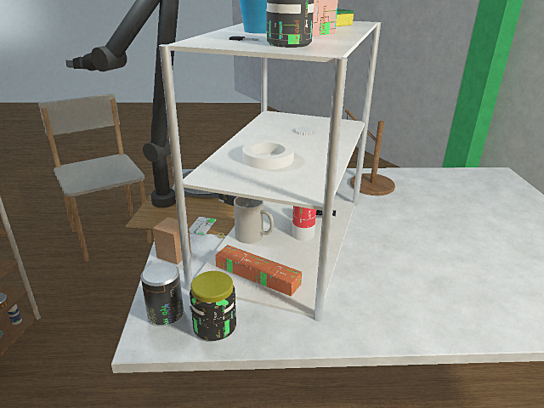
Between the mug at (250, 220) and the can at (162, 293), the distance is 0.327 m.
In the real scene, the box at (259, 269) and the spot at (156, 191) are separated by 0.481 m, point to point.
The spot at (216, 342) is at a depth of 0.831 m.
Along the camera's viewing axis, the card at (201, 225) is 1.196 m out.
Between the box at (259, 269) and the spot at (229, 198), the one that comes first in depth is the box at (259, 269).
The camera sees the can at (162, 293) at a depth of 0.823 m.
